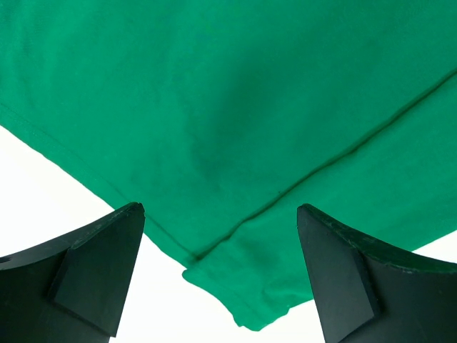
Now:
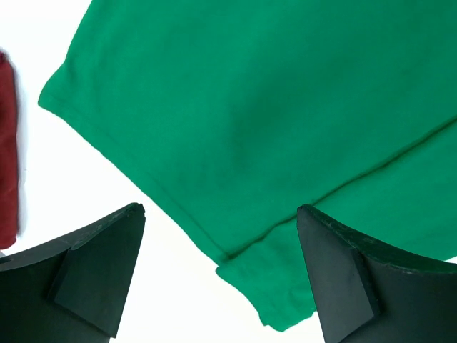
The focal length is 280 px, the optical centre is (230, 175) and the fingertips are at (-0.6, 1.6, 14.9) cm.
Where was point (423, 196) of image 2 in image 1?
[395, 182]
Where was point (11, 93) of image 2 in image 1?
out of view
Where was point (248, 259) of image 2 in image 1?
[216, 259]
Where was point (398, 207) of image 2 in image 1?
[369, 195]
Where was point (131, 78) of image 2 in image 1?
[62, 66]
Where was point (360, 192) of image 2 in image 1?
[329, 181]
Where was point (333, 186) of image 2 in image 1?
[299, 176]
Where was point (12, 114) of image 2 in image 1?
out of view
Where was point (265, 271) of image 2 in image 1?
[235, 271]
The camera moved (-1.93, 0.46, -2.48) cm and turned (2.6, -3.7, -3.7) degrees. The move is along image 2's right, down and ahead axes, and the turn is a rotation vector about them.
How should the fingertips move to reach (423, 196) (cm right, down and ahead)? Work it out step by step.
Match in image 1: (395, 182)
Lens distortion: small, but the point shifts too little to triangulate reliably
Depth by eye: about 20.6 cm
Right of the camera: about 14.4 cm
Down from the camera: about 1.6 cm
Offset = (right, down, depth) - fingertips = (14.4, 1.6, 20.6) - (-0.6, 1.6, 14.9) = (15.0, 0.0, 5.7) cm
Is that point where the fingertips would close? no
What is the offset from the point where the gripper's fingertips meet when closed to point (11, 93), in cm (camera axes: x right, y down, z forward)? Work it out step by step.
Match in image 1: out of view, so can't triangulate
Depth by eye: about 27.4 cm
Right of the camera: about -21.8 cm
Down from the camera: about -8.2 cm
Offset = (right, down, depth) - fingertips = (-21.8, -8.2, 27.4) - (-0.6, 1.6, 14.9) = (-21.2, -9.8, 12.5) cm
Is that point where the fingertips would close? no
